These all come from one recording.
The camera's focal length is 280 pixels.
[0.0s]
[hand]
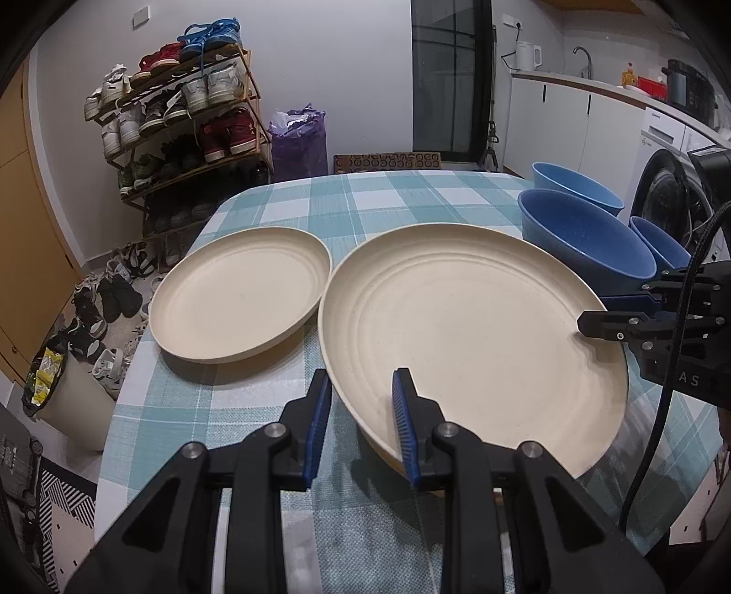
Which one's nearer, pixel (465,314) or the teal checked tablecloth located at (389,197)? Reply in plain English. It looks like pixel (465,314) is nearer.
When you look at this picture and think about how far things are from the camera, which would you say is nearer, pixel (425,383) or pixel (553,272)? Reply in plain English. It looks like pixel (425,383) is nearer.
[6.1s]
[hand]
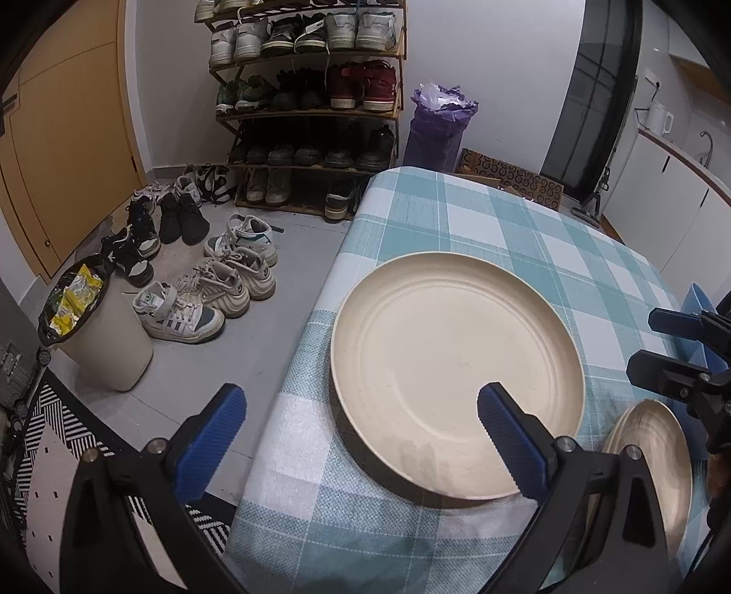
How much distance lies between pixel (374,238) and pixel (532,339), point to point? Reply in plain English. They're about 18.2cm apart.
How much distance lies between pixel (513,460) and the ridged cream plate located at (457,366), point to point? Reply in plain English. Roughly 11.9cm in a straight line.
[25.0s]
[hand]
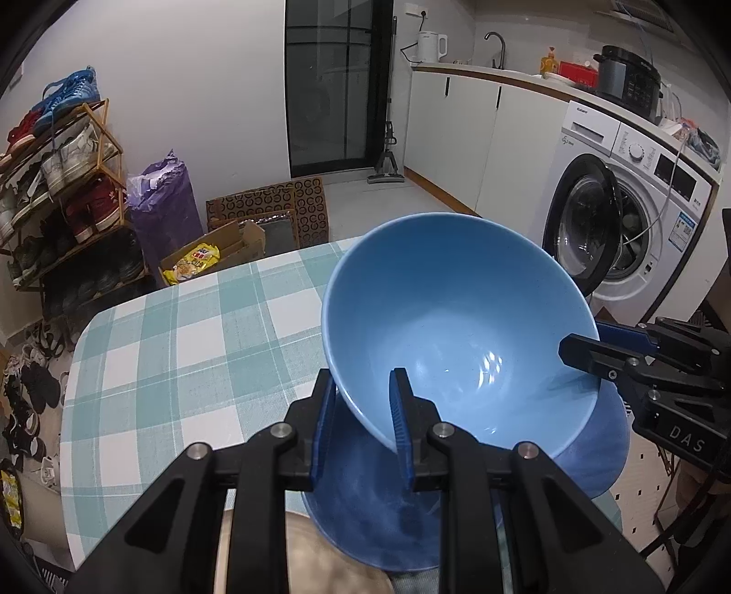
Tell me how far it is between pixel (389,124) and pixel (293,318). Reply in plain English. 175.2cm or so.
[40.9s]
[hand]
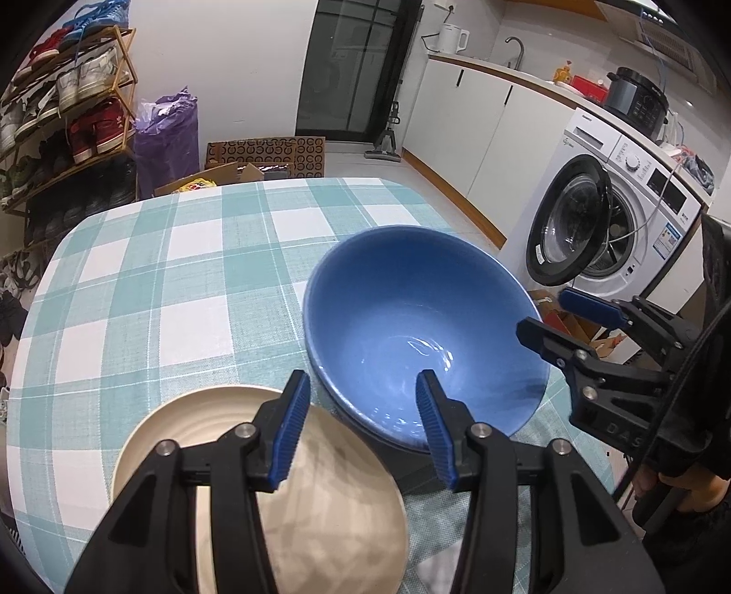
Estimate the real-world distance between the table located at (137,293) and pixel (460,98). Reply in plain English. Somewhere around 175.3cm.
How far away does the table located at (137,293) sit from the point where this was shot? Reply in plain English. The camera is 24.4cm from the table located at (137,293).
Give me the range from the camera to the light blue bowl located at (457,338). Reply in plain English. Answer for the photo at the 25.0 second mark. I'd estimate 20.5cm.
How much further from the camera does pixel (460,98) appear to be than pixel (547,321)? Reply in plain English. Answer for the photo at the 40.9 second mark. By about 50.0cm.
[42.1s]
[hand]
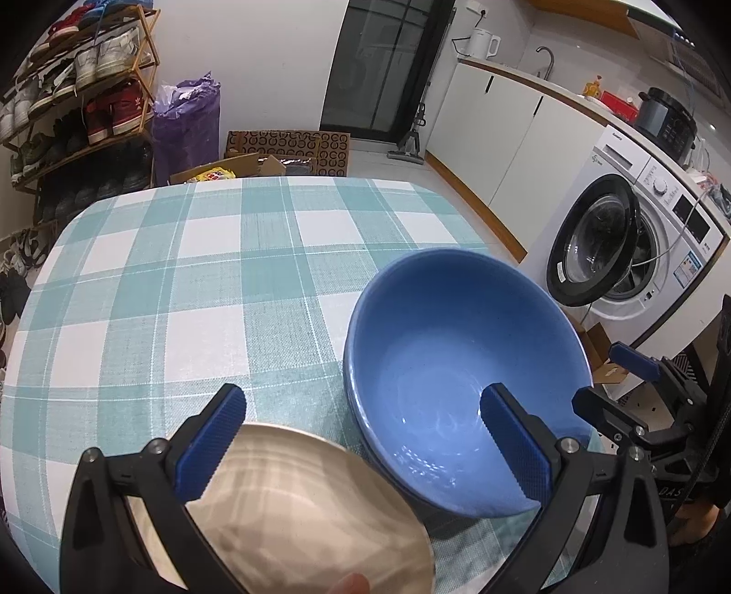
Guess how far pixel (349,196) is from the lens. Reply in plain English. 41.3cm, roughly.
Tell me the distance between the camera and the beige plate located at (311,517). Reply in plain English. 14.2cm or so.
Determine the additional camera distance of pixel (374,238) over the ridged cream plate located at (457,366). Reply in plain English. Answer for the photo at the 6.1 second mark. 9.3cm behind.
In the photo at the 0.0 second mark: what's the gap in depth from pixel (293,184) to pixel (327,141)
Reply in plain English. Close to 55.4cm.
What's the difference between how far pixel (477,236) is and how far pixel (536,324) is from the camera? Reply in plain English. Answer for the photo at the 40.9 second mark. That's about 121.7cm.
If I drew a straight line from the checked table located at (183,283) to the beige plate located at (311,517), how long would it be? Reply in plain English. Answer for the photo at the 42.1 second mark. About 24.2cm.
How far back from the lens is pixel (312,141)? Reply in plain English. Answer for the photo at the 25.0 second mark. The depth is 157.4cm.
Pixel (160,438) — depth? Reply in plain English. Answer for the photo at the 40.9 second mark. 14.5cm from the camera.
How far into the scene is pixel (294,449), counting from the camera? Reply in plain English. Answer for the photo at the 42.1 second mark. It's roughly 15.7cm from the lens.
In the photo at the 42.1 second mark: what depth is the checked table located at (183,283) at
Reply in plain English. I'd say 24.5cm.
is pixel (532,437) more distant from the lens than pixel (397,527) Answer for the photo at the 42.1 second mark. no
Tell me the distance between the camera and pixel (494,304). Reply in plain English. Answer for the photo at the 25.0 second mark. That's 20.0cm.
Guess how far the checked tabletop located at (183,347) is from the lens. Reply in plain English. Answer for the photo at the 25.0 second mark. 33.5cm from the camera.
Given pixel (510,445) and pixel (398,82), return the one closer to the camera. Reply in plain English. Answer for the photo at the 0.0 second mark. That would be pixel (510,445).
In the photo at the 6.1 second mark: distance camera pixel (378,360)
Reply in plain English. Pixel (378,360) sits about 18.6cm away.
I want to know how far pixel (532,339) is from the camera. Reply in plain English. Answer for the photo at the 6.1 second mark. About 21.1cm.
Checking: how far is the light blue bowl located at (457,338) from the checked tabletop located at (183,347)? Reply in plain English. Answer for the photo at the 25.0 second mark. Around 35.3cm.
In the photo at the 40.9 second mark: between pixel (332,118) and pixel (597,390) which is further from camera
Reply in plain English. pixel (332,118)
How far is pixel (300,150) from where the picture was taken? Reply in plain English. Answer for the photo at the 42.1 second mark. Maybe 95.5cm.
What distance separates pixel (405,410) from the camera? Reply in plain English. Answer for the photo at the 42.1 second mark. I'd estimate 18.1cm.
